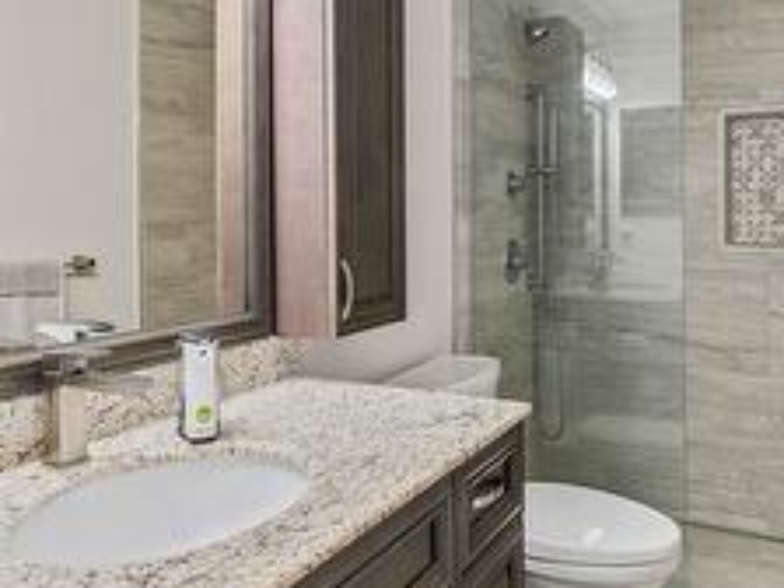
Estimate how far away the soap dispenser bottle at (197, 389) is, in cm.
130.4
